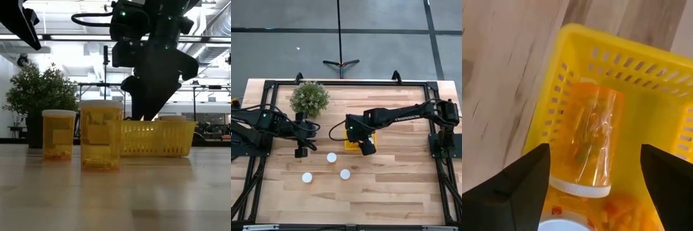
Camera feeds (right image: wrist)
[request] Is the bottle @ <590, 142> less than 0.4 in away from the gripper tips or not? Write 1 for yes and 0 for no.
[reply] 0
